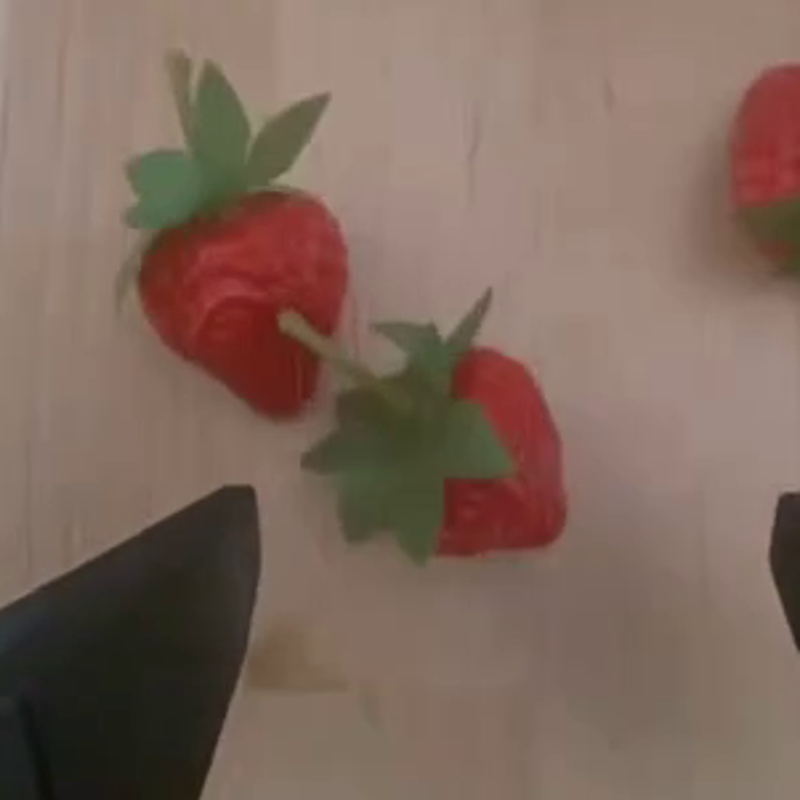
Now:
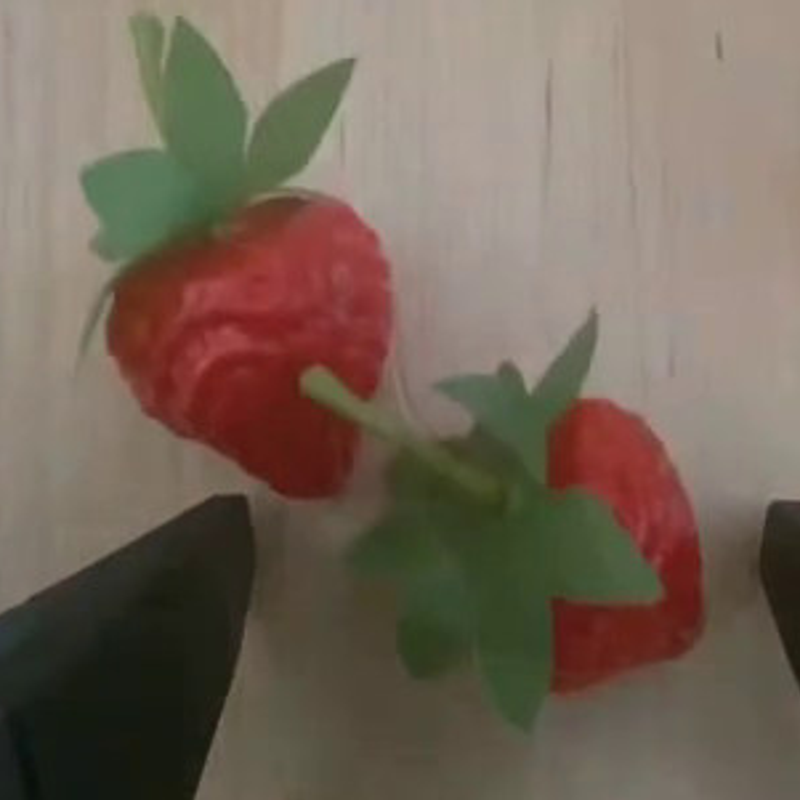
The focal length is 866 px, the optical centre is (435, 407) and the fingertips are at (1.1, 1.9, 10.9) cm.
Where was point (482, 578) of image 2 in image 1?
[398, 467]
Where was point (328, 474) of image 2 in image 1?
[294, 400]
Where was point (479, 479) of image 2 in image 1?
[401, 398]
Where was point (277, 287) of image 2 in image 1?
[265, 254]
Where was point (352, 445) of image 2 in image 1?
[313, 376]
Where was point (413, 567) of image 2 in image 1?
[349, 463]
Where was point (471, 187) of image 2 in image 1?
[413, 194]
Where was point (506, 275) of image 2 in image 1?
[436, 262]
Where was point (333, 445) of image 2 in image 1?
[299, 376]
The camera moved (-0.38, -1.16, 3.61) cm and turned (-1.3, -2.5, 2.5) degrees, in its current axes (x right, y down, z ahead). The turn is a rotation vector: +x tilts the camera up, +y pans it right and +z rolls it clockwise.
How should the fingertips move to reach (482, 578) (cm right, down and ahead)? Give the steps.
Match in image 1: (398, 467)
Lens distortion: small
Without the rotation = (398, 467) rotated by (1.3, 2.5, -2.5) degrees = (438, 448)
Disparity in y = 448 - 578 = -130 px
Pixels from centre = 448 - 407 = 41 px
Depth = (focal length · move down - pixels from centre · move ahead) / disparity = (866 · (-1.16) - 41 · 3.61) / (-130) = (-1004.56 - 148.01) / (-130) = -1152.57 / (-130) = 8.9 cm
Right of the camera = (x - centre x) · depth / focal length = (482 - 435) · 8.9 / 866 = 0.5 cm
Down from the camera = (y - centre y) · depth / focal length = (578 - 407) · 8.9 / 866 = 1.8 cm
From the fingertips = (right, down, depth) - fingertips = (0.5, 1.8, 8.9) - (1.1, 1.9, 10.9) = (-0.6, -0.1, -2.0) cm
Would the fingertips close on that exact spot? yes
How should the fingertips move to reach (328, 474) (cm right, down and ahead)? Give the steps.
Match in image 1: (294, 400)
Lens distortion: small
Without the rotation = (294, 400) rotated by (1.3, 2.5, -2.5) degrees = (332, 386)
Disparity in y = 386 - 474 = -88 px
Pixels from centre = 386 - 407 = -21 px
Depth = (focal length · move down - pixels from centre · move ahead) / disparity = (866 · (-1.16) - (-21) · 3.61) / (-88) = (-1004.56 - (-75.81)) / (-88) = -928.75 / (-88) = 10.6 cm
Right of the camera = (x - centre x) · depth / focal length = (328 - 435) · 10.6 / 866 = -1.3 cm
Down from the camera = (y - centre y) · depth / focal length = (474 - 407) · 10.6 / 866 = 0.8 cm
From the fingertips = (right, down, depth) - fingertips = (-1.3, 0.8, 10.6) - (1.1, 1.9, 10.9) = (-2.4, -1.1, -0.3) cm
Would the fingertips close on that exact spot? maybe
